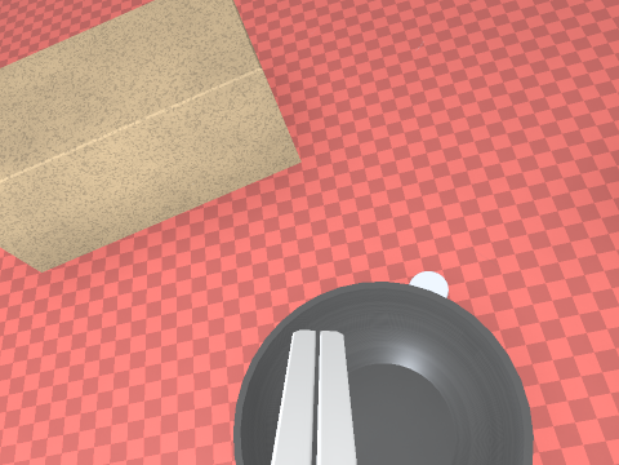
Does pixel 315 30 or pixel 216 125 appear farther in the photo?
pixel 315 30

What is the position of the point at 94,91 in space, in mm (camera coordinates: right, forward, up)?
(-104, 266, 69)

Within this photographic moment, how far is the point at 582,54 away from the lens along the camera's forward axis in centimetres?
30.2

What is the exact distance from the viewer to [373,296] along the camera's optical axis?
23.2 cm

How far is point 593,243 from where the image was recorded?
0.826 feet

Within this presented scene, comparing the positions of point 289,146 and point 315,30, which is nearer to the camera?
point 289,146

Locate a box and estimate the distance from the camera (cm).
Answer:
(111,132), 25.1 cm

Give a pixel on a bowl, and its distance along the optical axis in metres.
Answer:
[397,381], 0.239 metres

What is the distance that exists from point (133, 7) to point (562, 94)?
1.029ft

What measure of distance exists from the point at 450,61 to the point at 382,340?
0.576 ft

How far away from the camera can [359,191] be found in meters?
0.294

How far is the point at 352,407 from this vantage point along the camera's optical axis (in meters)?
0.239

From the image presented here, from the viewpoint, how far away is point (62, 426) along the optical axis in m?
0.271

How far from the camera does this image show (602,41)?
11.92 inches

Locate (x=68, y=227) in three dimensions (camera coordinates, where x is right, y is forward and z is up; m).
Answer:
(-0.129, 0.293, 0.002)

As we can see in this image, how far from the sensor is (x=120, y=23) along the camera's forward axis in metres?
0.287

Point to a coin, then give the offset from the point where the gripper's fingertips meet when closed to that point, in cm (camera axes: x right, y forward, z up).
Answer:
(431,283), offset (5.6, 12.7, 0.2)

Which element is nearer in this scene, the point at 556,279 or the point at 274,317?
the point at 556,279

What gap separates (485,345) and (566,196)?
10.0 centimetres

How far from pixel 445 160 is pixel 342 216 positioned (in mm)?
63
